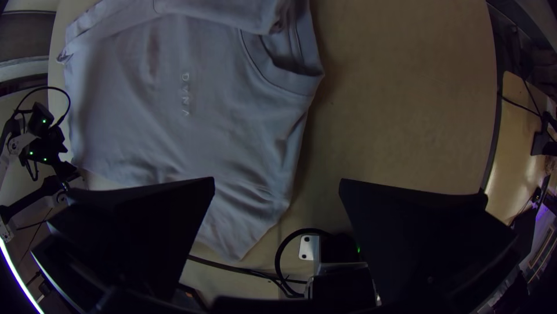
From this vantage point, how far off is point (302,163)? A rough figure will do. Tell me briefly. Point (302,163) sits about 0.23m away.
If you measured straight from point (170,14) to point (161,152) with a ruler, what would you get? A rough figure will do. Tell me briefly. It's about 0.20m.
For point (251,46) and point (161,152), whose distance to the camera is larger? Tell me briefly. Point (161,152), by depth.
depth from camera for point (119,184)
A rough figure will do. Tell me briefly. Looks like 0.29m.
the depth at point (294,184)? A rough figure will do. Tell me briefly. Approximately 0.24m.
